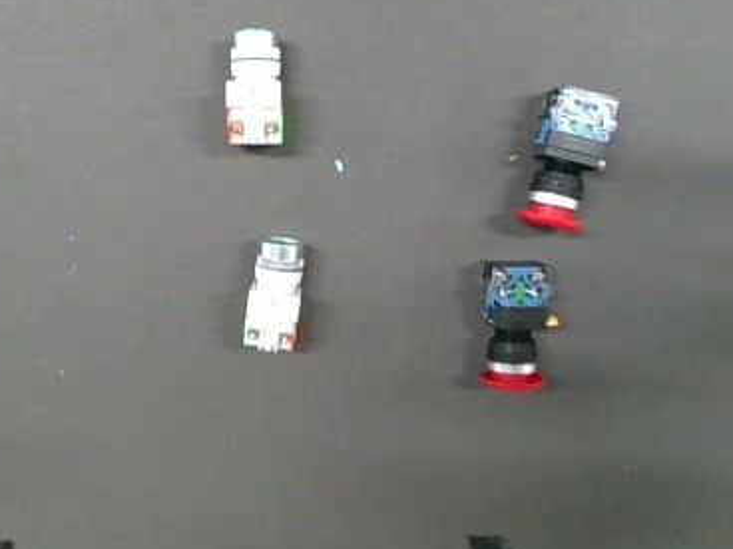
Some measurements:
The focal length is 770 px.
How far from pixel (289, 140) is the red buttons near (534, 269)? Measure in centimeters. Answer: 16.1 cm
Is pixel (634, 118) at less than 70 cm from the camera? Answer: Yes
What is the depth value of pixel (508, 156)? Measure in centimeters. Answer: 47.0 cm
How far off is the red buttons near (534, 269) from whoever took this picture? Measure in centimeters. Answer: 45.2 cm
